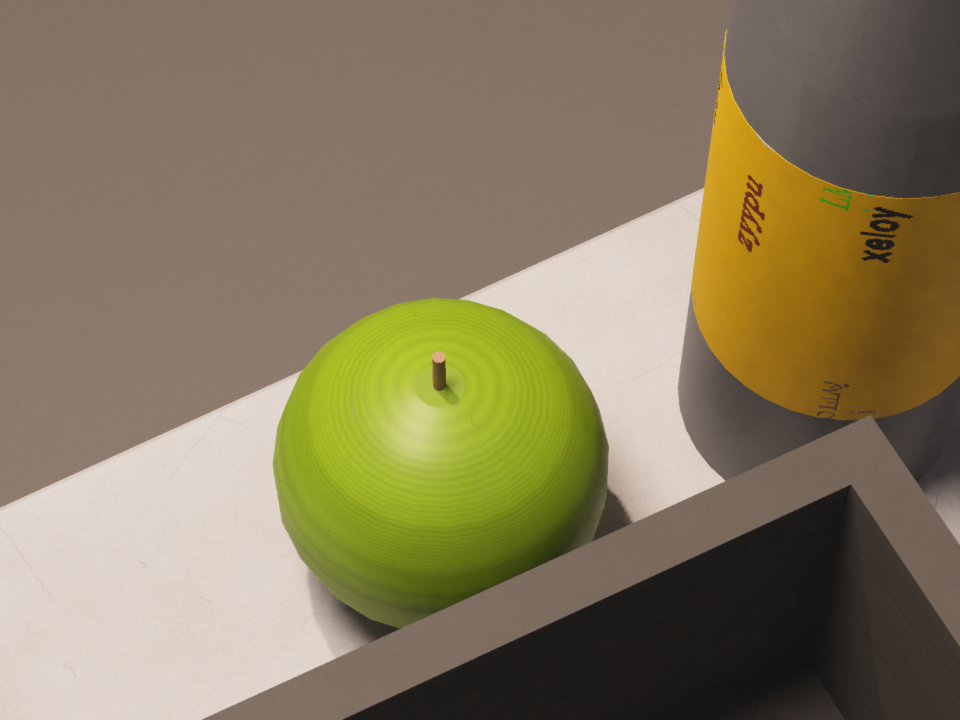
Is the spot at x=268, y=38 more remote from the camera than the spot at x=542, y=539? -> Yes.
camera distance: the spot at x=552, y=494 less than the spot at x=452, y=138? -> Yes.
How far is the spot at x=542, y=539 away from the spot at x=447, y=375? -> 3.6 cm.
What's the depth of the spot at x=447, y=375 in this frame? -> 45.5 cm.
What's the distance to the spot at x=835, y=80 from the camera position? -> 39.2 cm.
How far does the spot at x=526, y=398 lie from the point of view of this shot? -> 45.6 cm.
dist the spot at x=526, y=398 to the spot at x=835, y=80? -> 9.6 cm.
